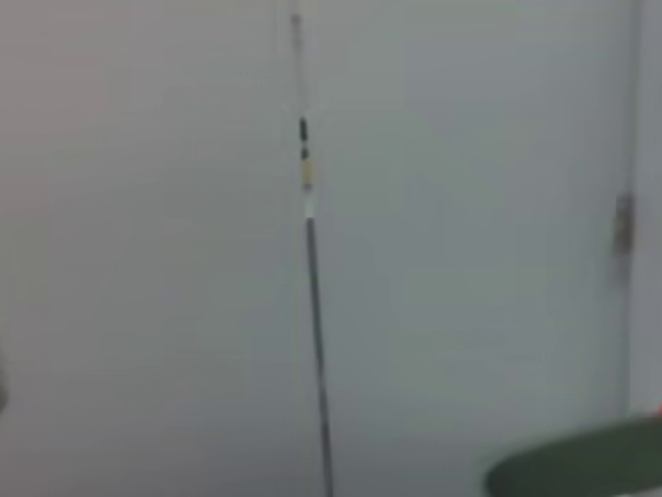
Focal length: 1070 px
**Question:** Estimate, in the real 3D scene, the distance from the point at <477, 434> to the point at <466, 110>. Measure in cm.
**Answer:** 27.0 centimetres

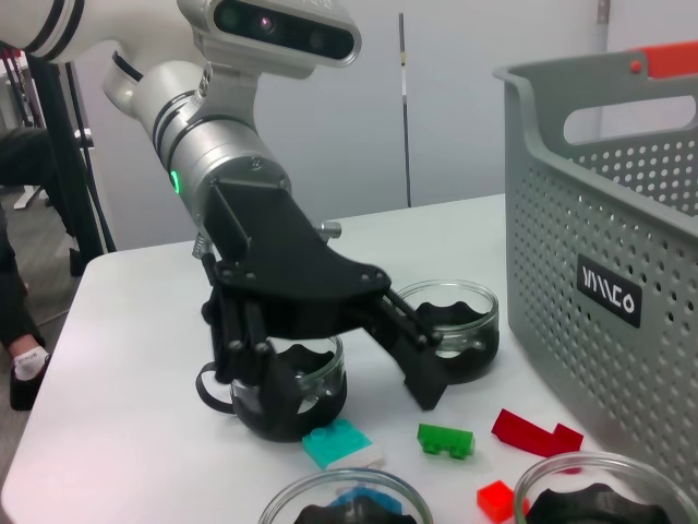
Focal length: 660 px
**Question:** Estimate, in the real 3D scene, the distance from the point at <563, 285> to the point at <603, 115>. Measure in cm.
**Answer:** 56.5 centimetres

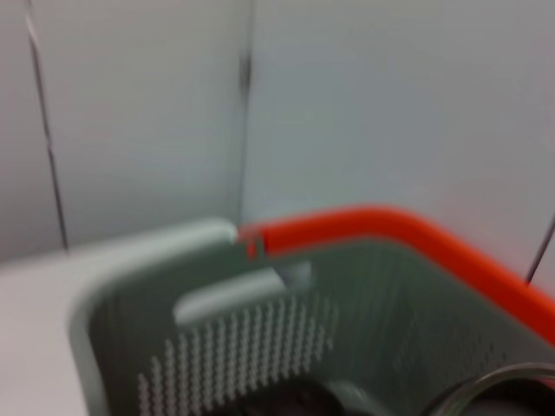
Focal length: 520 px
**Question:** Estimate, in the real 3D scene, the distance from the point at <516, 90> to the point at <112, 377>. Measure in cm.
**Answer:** 30.5 centimetres

